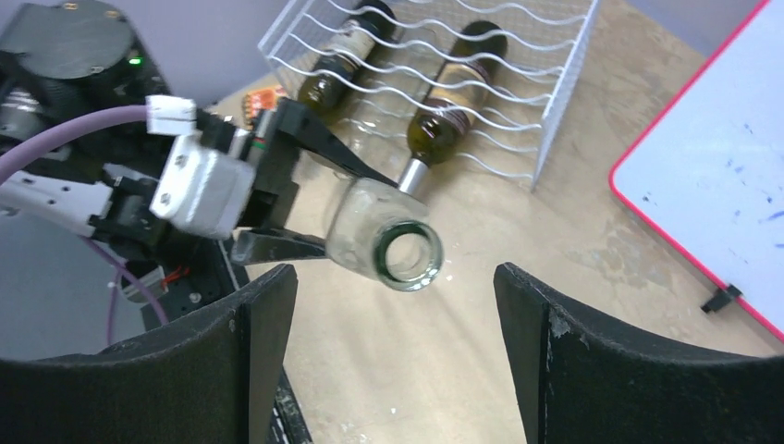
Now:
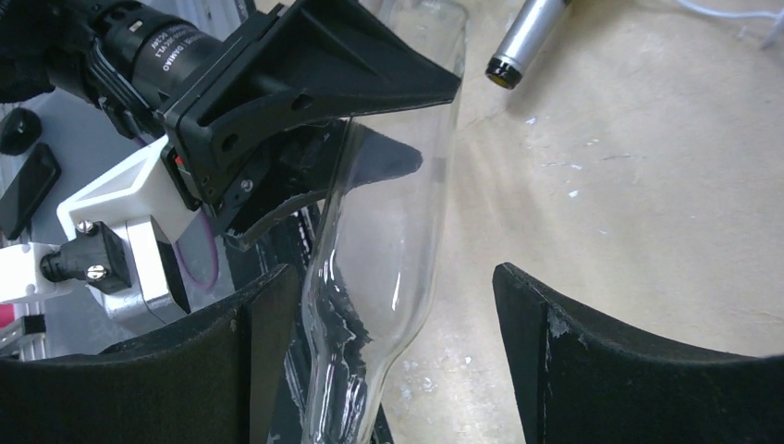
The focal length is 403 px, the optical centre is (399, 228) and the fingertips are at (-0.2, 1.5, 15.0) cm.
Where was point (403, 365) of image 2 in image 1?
[341, 428]
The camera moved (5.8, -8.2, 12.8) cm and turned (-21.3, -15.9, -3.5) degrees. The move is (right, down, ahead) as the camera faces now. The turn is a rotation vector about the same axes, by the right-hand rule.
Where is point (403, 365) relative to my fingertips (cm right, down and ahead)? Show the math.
Match in image 1: (341, 428)
Lens distortion: small
With the camera's turn undone = (341, 428) rotated by (21.3, 15.9, 3.5) degrees = (448, 263)
Disparity in y = 263 - 365 = -102 px
Pixels from centre = 263 - 228 = 35 px
Depth = (focal length × move down - pixels from centre × move ahead) / disparity = (403 × (-8.2) - 35 × 12.8) / (-102) = (-3304.6 - 448) / (-102) = -3752.6 / (-102) = 36.8 cm
Right of the camera = (x - centre x) × depth / focal length = (403 - 399) × 36.8 / 403 = 0.4 cm
Down from the camera = (y - centre y) × depth / focal length = (365 - 228) × 36.8 / 403 = 12.5 cm
From the fingertips = (right, down, depth) - fingertips = (0.4, 12.5, 36.8) - (-0.2, 1.5, 15.0) = (0.6, 11.0, 21.8) cm
Between the fingers? no
